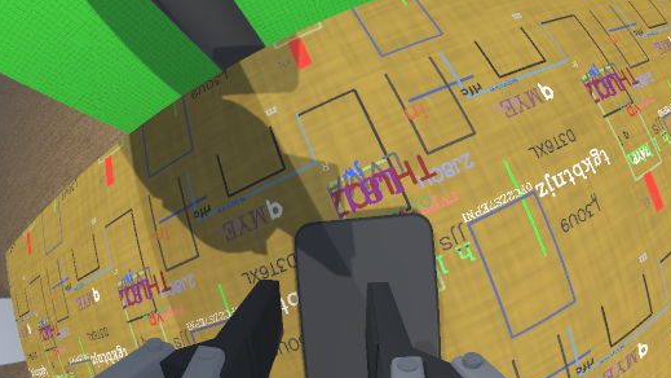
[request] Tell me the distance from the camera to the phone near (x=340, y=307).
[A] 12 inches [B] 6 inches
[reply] [B] 6 inches
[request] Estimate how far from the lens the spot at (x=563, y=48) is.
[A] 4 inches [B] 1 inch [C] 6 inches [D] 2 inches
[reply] [C] 6 inches
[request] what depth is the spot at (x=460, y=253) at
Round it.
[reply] 6 inches
